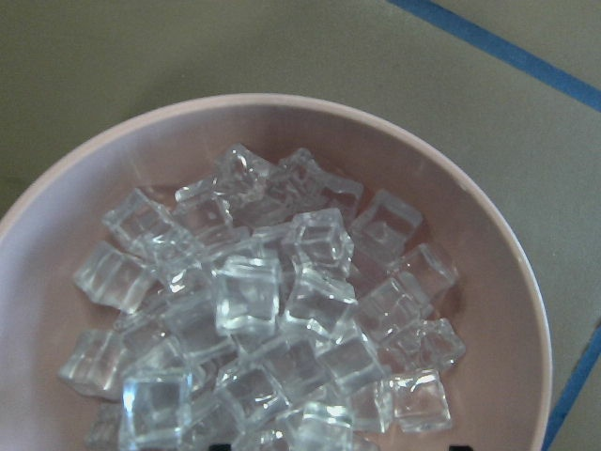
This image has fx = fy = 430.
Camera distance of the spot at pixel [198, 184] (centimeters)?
18.8 centimeters
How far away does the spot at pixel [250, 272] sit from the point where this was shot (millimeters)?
176 millimeters
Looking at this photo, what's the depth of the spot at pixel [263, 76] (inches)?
8.9 inches
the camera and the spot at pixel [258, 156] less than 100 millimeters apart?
no
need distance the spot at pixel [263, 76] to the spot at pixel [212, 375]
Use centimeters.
14.7 centimeters
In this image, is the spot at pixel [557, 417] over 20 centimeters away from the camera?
yes
